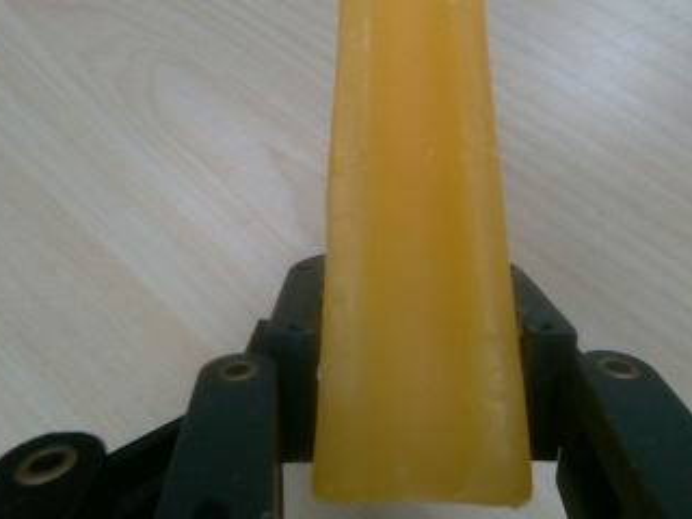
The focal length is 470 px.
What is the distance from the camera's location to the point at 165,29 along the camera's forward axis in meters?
0.214

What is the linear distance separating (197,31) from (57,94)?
6.6 centimetres

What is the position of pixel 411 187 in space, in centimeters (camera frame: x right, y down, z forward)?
(1.1, -1.2, 7.9)

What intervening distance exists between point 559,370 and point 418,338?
0.077ft

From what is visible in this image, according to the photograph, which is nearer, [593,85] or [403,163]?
[403,163]

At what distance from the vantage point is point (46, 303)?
6.54 inches

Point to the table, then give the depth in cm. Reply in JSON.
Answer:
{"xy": [96, 217], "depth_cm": 17.8}

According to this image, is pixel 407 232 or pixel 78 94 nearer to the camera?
pixel 407 232

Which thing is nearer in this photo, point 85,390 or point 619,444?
point 619,444

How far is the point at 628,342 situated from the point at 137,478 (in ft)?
0.492

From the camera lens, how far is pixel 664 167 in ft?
0.578

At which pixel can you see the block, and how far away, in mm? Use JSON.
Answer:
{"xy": [416, 269], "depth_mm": 74}

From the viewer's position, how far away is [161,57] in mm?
207

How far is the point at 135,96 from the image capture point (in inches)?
7.86

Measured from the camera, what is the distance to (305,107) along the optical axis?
0.194 m

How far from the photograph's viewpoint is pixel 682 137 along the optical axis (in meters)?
0.181

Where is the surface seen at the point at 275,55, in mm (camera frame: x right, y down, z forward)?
(-31, -89, 205)

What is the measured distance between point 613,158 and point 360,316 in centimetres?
15.4

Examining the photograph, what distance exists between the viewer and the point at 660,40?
0.200m
